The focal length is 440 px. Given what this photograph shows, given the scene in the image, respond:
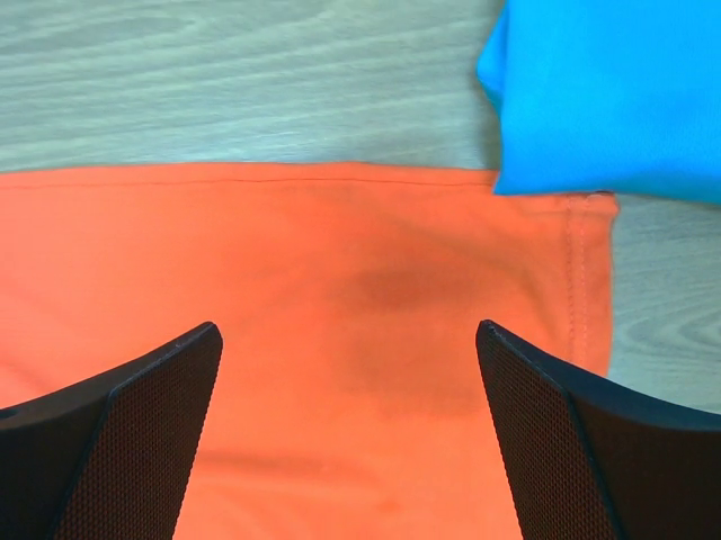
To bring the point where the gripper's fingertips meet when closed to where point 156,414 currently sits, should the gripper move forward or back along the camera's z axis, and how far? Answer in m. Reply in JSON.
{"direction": "back", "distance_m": 0.047}

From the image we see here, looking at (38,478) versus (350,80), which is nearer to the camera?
(38,478)

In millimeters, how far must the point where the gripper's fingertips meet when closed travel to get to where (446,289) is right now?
82

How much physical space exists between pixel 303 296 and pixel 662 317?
0.563ft

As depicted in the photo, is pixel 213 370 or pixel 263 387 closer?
pixel 213 370

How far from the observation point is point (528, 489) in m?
0.102

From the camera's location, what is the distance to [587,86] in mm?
162

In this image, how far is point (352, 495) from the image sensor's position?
243mm

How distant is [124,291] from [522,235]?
210 millimetres

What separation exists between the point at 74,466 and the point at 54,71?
9.08 inches

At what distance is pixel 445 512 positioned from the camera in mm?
236

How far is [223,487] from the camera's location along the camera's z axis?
254 millimetres

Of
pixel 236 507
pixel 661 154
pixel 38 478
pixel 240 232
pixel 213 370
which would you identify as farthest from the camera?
pixel 236 507

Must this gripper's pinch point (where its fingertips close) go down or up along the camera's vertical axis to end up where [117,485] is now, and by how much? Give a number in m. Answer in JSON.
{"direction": "down", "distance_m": 0.023}

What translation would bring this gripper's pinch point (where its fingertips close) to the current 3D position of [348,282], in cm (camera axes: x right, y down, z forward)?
(-0.1, -1.4, 7.3)

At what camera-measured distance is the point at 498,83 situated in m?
0.178

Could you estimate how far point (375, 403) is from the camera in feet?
0.757

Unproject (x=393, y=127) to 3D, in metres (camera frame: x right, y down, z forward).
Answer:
(0.014, -0.068, 0.206)

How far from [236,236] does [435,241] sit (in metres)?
0.101

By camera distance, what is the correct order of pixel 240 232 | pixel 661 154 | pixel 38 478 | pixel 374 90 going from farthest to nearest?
1. pixel 240 232
2. pixel 374 90
3. pixel 661 154
4. pixel 38 478

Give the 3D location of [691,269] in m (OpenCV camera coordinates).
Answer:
(0.148, -0.001, 0.198)

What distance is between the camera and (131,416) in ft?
0.301

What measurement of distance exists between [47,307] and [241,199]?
135 mm

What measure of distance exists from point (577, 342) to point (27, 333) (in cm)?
30.2

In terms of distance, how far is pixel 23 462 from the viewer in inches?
2.48

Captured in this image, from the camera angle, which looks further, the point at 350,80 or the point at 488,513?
the point at 488,513

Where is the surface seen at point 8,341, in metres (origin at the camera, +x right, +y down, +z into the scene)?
(-0.209, 0.041, 0.257)
